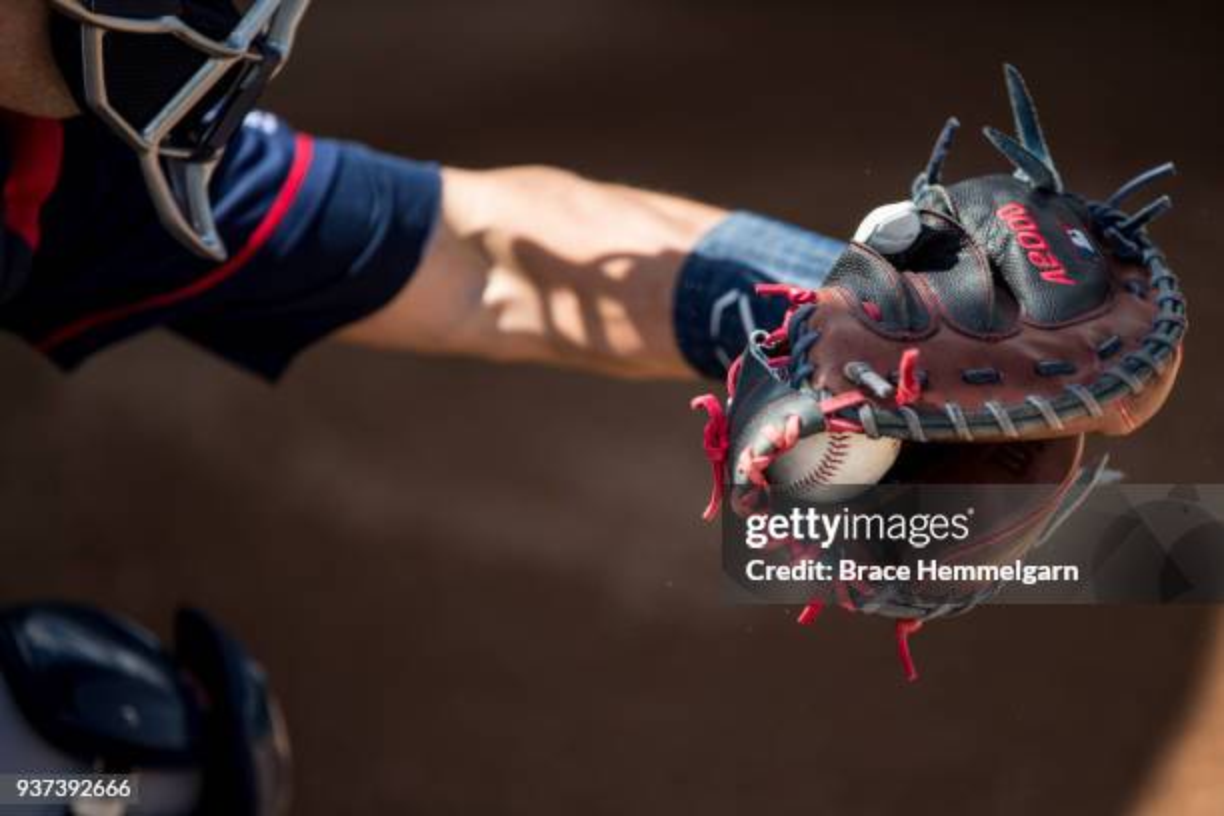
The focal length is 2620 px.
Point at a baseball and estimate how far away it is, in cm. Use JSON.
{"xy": [833, 467], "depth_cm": 131.8}
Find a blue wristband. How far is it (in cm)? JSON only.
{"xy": [735, 281], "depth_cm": 161.7}
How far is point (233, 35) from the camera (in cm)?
153.8
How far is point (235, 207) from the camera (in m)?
1.73
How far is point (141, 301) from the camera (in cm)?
175.7
